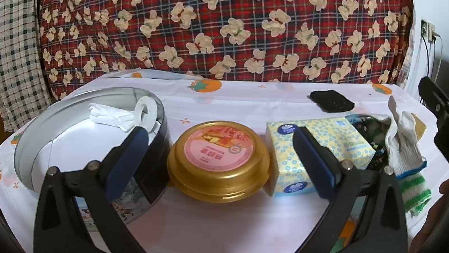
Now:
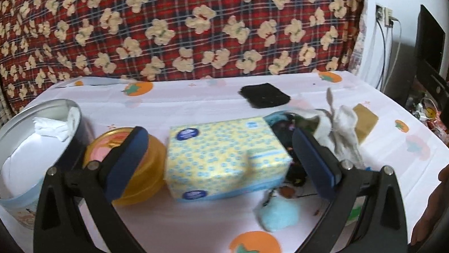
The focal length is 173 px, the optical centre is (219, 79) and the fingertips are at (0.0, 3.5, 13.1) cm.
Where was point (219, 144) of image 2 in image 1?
[320, 138]
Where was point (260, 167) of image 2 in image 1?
[355, 157]
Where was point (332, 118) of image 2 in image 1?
[397, 121]
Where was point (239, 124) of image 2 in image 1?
[330, 122]
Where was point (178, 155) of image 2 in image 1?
[287, 148]
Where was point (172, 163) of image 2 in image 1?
[283, 155]
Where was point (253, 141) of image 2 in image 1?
[346, 136]
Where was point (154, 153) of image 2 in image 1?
[260, 146]
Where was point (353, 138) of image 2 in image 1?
[414, 138]
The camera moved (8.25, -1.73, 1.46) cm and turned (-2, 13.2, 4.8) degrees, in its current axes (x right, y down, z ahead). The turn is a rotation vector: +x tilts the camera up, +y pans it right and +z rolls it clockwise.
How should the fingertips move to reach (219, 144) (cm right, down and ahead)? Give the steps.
In image 1: (320, 138)
Lens distortion: too large to triangulate
Depth ≈ 18.3 cm
Right of the camera ≈ 0.0 cm
Down from the camera ≈ 7.2 cm
From the fingertips = (right, down, depth) - fingertips = (0.0, 7.2, 18.3) - (0.0, 3.5, 13.1) = (0.0, 3.7, 5.2) cm
Between the fingers? no
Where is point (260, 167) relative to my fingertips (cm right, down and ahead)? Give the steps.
In image 1: (355, 157)
Lens distortion: too large to triangulate
Depth ≈ 15.4 cm
Right of the camera ≈ 4.0 cm
Down from the camera ≈ 8.8 cm
From the fingertips = (right, down, depth) - fingertips = (4.0, 8.8, 15.4) - (0.0, 3.5, 13.1) = (4.0, 5.3, 2.3) cm
Between the fingers? no
